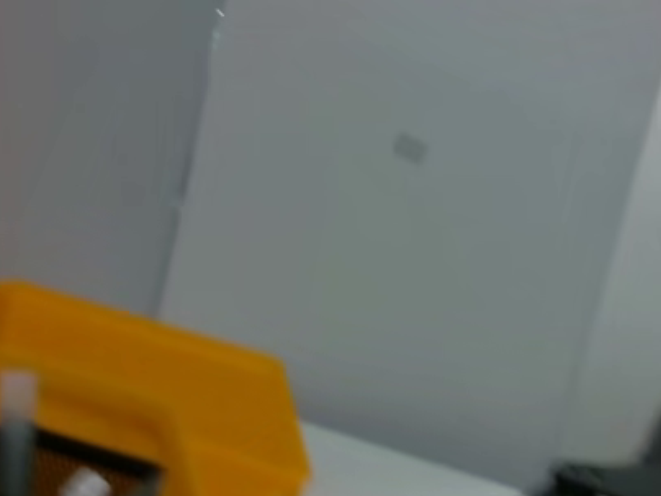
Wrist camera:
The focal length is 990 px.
- 3D distance between the spot at pixel x=170, y=442 and the spot at pixel x=409, y=344 (inches): 20
- d_depth(the spot at pixel x=200, y=162, the spot at pixel x=26, y=423) (inches): 22
- the spot at pixel x=66, y=485 camera distance (inches): 16
- the spot at pixel x=357, y=130 z distance from camera (inches): 37
- dist the spot at pixel x=26, y=423 to the spot at pixel x=200, y=162 (inches): 23
